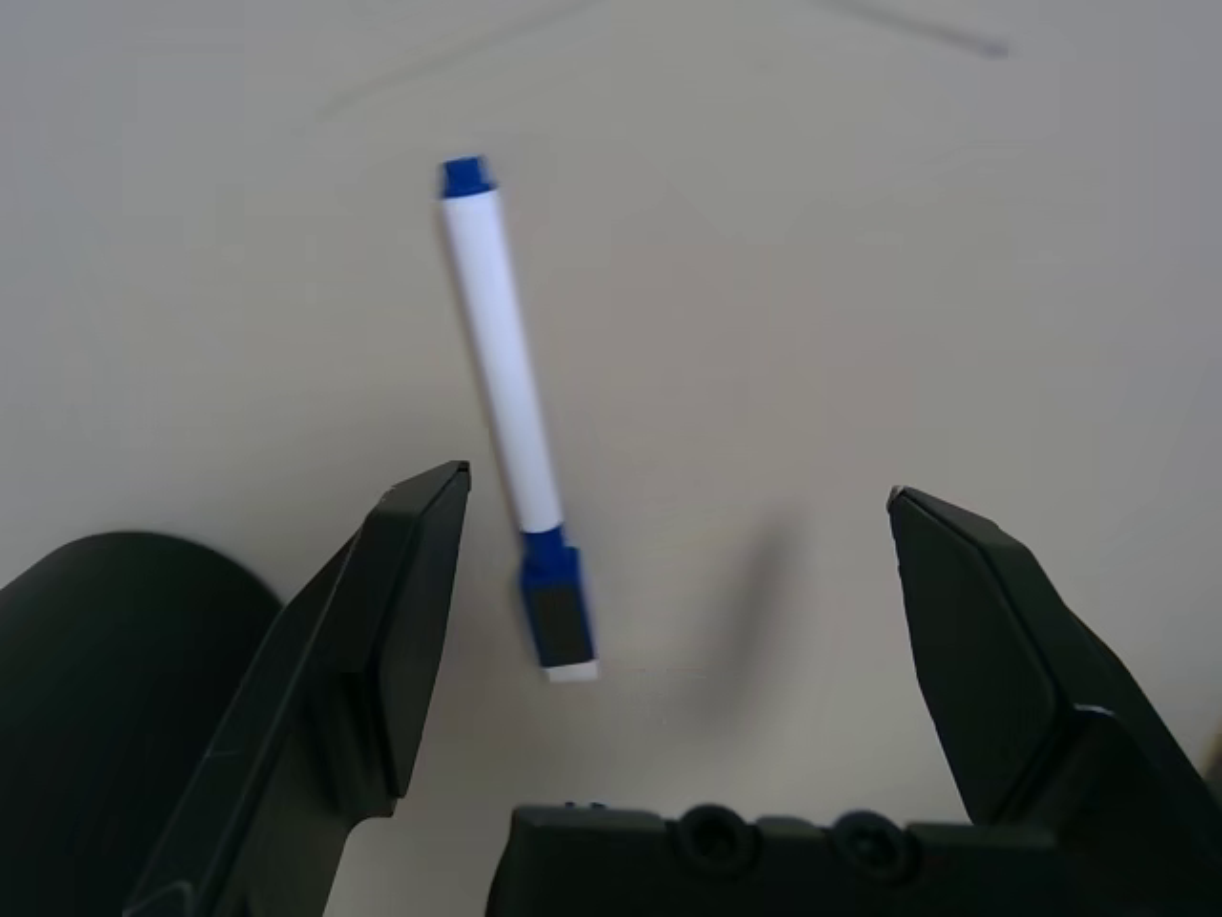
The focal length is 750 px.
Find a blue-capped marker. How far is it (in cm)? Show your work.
Position in the image: (554, 593)
Opposite edges: (493, 425), (541, 415)
Apparent size = √((541 − 493)² + (425 − 415)²) = 49 px
True size ≈ 1.1 cm
Distance from the camera = focal length × true size / apparent size = 750 × 1.1 / 49 = 16.8 cm
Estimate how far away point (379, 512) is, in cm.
10.6
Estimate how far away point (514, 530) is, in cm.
18.0
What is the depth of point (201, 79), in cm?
13.4
